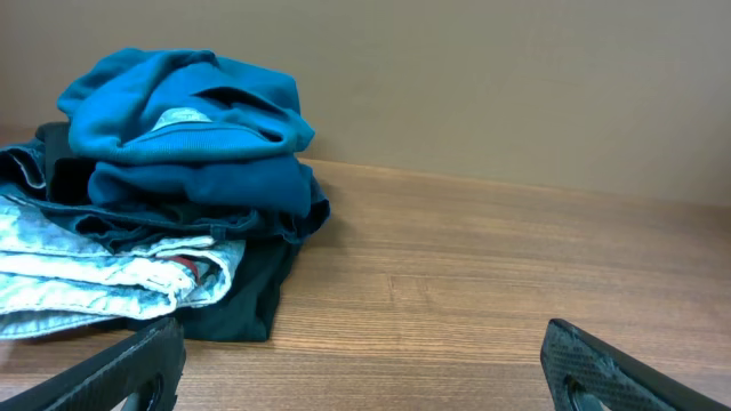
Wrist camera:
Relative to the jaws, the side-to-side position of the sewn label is 14.0 centimeters to the left.
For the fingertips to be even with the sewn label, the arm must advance 21.5 centimeters.
